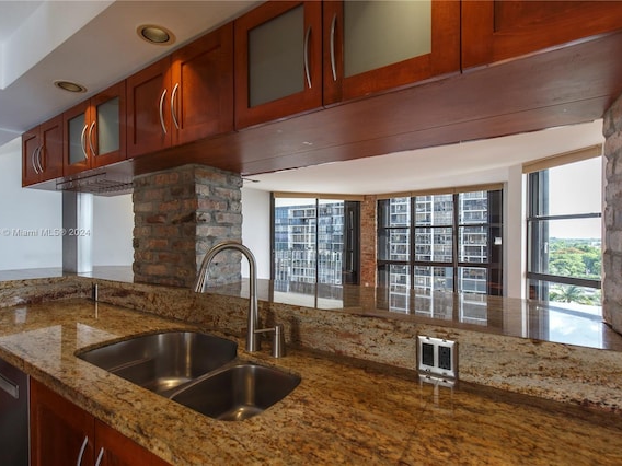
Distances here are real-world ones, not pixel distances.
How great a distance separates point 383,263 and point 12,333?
20.4 feet

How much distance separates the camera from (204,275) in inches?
44.2

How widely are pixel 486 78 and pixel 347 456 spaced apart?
880 millimetres

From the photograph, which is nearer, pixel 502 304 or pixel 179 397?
pixel 179 397

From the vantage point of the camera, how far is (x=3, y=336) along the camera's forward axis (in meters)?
1.38

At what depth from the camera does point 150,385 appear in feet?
4.64

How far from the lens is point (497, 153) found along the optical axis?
12.1ft

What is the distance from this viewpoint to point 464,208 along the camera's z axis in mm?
6125

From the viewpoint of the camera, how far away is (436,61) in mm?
807

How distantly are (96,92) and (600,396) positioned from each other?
232cm

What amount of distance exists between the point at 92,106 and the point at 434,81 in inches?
71.0

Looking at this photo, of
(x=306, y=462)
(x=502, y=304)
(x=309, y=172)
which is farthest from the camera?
(x=309, y=172)

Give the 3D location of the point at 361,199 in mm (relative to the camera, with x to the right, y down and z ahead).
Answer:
(1040, -687, 7019)

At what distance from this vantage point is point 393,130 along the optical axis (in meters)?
1.21

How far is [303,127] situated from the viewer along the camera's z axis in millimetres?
1159

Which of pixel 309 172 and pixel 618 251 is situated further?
pixel 309 172

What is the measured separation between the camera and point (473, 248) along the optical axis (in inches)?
239

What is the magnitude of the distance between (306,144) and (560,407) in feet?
3.73

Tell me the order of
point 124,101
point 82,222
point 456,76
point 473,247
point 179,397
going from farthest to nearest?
point 473,247, point 82,222, point 124,101, point 179,397, point 456,76

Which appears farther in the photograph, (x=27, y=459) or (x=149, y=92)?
(x=149, y=92)

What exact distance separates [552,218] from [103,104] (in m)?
4.35

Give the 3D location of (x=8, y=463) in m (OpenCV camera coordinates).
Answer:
(-1.14, 0.87, 1.24)

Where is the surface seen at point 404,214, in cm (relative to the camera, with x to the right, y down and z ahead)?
(184, -36, 676)
